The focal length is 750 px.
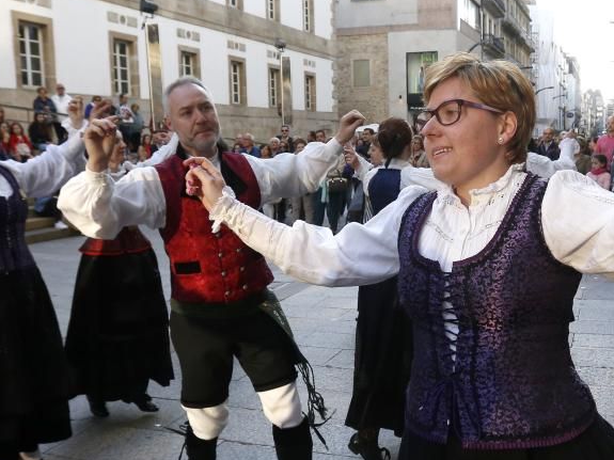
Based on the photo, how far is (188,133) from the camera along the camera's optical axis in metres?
3.24

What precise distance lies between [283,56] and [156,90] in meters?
9.28

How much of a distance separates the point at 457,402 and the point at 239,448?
245 centimetres

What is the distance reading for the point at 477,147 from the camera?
2036mm

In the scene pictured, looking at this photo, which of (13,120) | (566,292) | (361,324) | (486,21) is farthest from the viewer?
(486,21)

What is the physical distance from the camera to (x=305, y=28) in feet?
106

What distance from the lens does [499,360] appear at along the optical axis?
192cm

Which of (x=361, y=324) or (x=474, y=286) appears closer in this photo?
(x=474, y=286)

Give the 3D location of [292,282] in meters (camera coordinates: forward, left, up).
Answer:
(9.56, 0.19, -0.67)

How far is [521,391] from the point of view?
6.23 ft

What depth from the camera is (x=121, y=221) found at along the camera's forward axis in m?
2.99

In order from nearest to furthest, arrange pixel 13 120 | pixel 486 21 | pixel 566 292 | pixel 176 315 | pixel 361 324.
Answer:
1. pixel 566 292
2. pixel 176 315
3. pixel 361 324
4. pixel 13 120
5. pixel 486 21

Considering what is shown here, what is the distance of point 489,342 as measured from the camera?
1.92m

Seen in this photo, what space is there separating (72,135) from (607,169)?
9.63 m

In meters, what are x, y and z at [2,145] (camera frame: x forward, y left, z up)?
(13.10, 5.36, 1.48)

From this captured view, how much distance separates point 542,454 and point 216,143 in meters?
2.03

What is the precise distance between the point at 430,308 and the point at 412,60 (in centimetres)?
4124

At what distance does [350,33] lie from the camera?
4330 centimetres

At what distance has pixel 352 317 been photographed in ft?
24.4

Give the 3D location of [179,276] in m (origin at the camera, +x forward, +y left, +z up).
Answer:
(3.17, 0.54, -0.20)

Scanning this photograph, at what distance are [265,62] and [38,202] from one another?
16.3m

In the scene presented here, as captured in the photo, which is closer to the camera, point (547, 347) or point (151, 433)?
point (547, 347)
